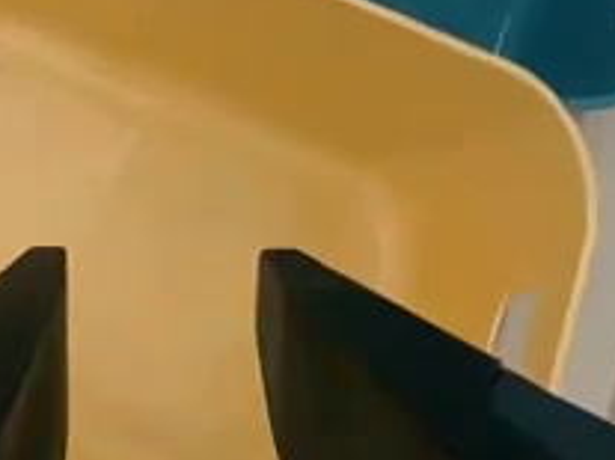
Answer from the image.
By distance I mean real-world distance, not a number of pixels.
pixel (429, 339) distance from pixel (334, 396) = 1.3 centimeters
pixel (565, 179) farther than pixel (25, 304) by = 17.2 centimeters
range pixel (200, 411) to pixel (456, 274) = 8.5 centimeters
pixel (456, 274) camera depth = 29.9 centimeters
